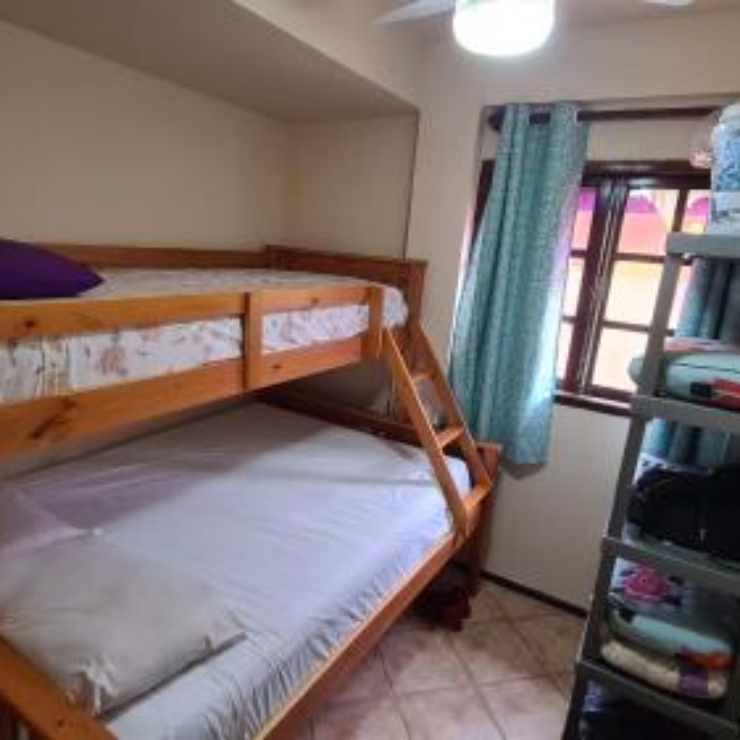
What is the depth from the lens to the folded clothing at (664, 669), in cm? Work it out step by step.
Edge pixels: (601, 653), (726, 689)
True span parallel to the image plane ~ 37.2 cm
Span in the image = sqrt((726 - 601)**2 + (689 - 653)**2) = 130 px
Focal length ~ 530 px
Distance from the camera = focal length * true span / span in the image = 530 * 37.2 / 130 = 151.7 cm
